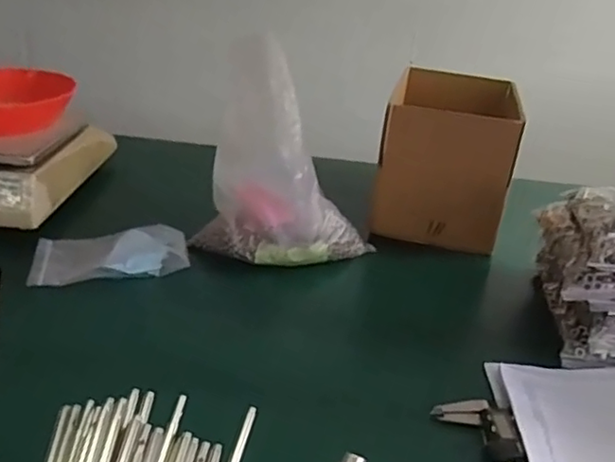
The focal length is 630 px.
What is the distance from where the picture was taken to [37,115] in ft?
2.79

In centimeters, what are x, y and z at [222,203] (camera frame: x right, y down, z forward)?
(-10.9, -3.6, 81.3)

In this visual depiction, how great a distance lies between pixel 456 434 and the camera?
549mm

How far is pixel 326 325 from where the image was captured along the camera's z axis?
801mm

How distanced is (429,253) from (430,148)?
0.14 metres

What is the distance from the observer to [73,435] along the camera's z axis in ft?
1.28

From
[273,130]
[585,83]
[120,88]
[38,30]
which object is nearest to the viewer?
[273,130]

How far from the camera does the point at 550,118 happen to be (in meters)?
1.24

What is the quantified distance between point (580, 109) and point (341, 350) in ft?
2.33

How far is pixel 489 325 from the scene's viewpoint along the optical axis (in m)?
0.85

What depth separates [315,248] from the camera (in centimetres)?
78.3

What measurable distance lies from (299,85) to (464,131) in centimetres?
124.8

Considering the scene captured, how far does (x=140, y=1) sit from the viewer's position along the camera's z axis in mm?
1922

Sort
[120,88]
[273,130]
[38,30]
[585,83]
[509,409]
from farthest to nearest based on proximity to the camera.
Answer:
[120,88] > [38,30] > [585,83] > [273,130] > [509,409]

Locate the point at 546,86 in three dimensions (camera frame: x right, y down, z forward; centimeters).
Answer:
(46.9, -28.3, 124.4)

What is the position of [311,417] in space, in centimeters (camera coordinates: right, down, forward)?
(0.5, 22.6, 77.0)

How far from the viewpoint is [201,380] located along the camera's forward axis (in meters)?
0.76

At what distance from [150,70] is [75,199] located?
4.033ft

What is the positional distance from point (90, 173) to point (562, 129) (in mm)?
864

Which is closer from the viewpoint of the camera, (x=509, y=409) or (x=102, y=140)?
(x=509, y=409)

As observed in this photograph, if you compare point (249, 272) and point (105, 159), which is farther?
point (105, 159)

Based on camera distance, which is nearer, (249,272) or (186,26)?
(249,272)

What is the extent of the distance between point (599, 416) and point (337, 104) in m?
1.53
